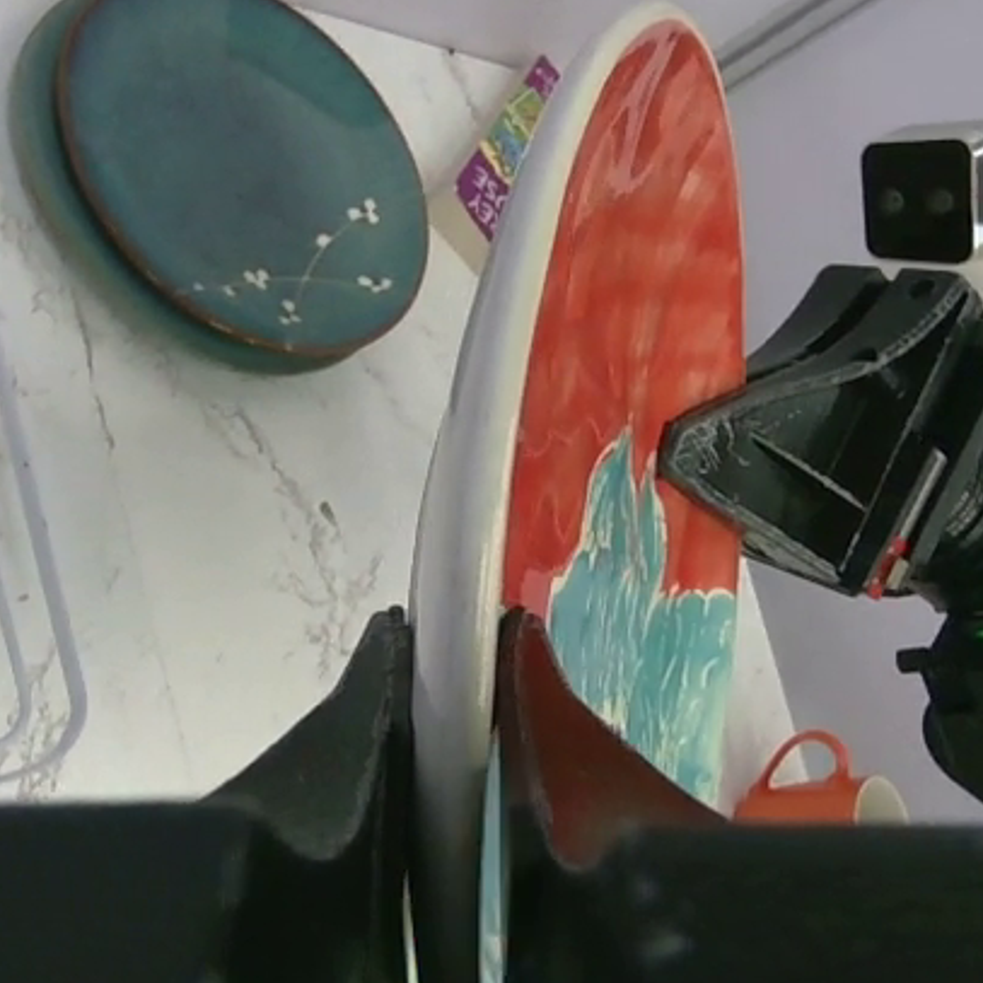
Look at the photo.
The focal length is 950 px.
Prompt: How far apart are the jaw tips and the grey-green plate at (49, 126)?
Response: 39.1 centimetres.

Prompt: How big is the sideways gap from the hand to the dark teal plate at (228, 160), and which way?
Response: Left 12.6 centimetres.

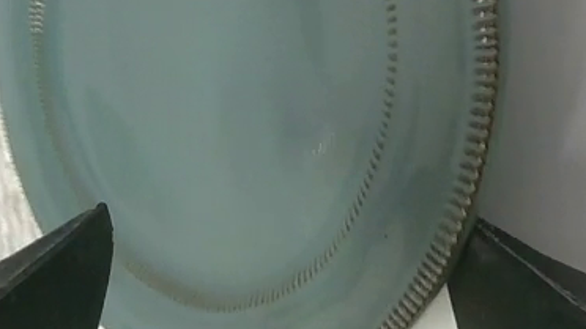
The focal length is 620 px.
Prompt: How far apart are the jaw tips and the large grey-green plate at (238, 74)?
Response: 5.9 centimetres.

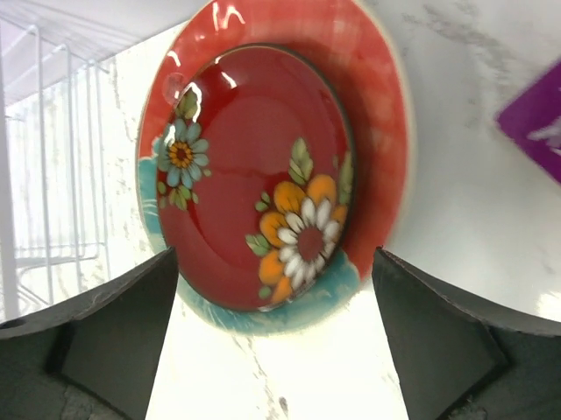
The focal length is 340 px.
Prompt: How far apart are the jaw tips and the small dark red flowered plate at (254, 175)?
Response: 7.7 centimetres.

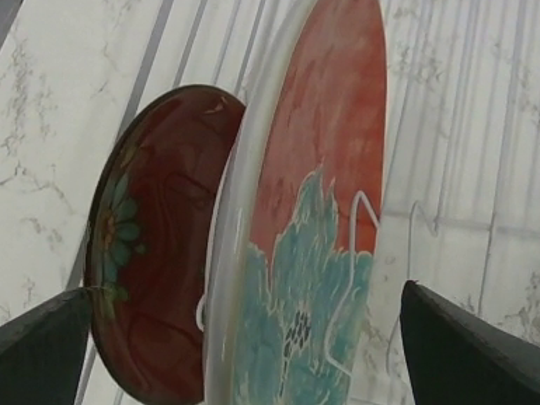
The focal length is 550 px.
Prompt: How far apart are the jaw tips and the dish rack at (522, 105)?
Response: 28.3 centimetres.

